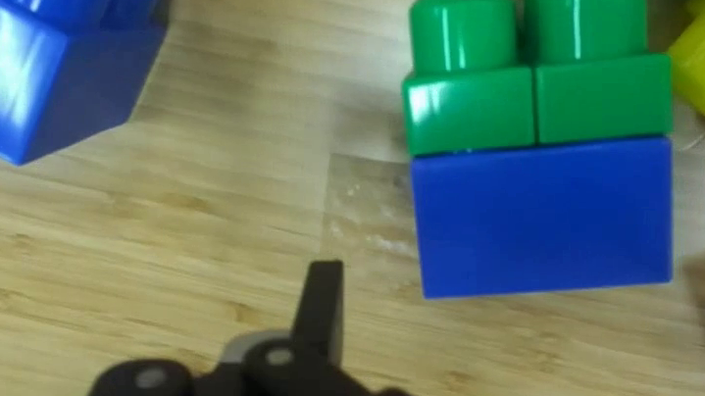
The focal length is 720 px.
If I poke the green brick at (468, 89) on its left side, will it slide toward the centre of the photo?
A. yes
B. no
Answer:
B.
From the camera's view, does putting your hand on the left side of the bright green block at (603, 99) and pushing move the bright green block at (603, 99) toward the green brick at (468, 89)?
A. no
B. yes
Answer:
A.
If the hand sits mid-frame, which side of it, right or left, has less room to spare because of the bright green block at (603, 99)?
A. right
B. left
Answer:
A.
